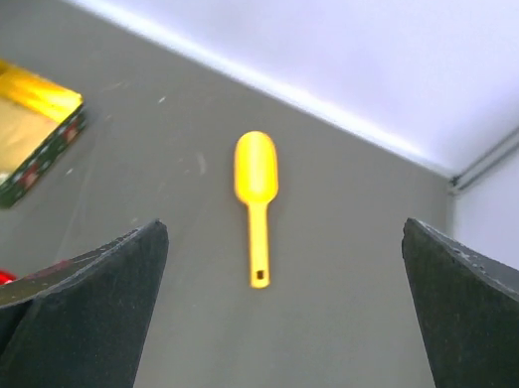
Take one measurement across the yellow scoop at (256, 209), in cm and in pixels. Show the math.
Physical size ≈ 22.7 cm
Edges: (256, 131), (256, 287)
Size in the image = 287 - 131 = 156 px
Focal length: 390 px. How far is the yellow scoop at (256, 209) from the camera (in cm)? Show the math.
Depth = focal length × physical size / size in the image = 390 × 22.7 / 156 = 56.8 cm
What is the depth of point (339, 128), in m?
0.738
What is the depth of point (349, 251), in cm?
60.0
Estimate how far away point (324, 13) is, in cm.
61.8
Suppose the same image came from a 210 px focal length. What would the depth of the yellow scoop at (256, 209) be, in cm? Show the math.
Depth = focal length × physical size / size in the image = 210 × 22.7 / 156 = 30.6 cm
